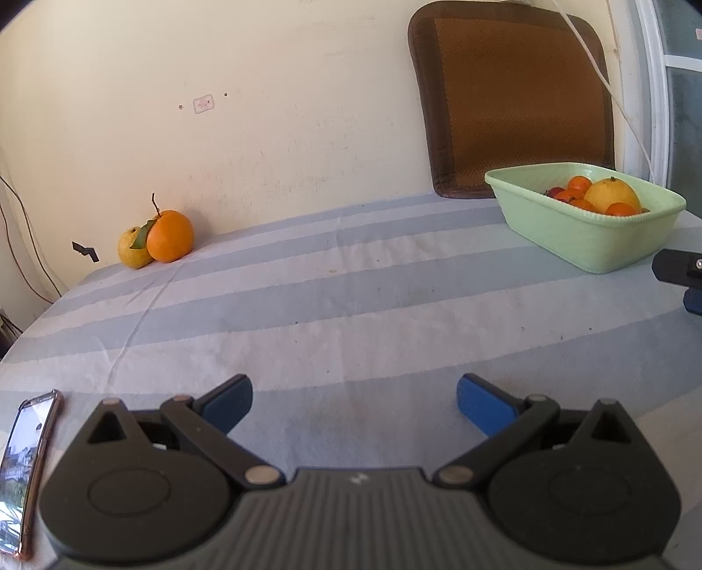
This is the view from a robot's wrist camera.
(1) Distance of the point at <553, 333> from the lens in centimetres? Digits only.
Solution: 16.7
(2) Point to any large yellow citrus. It may not be in the frame, in which case answer N/A.
Solution: <612, 195>
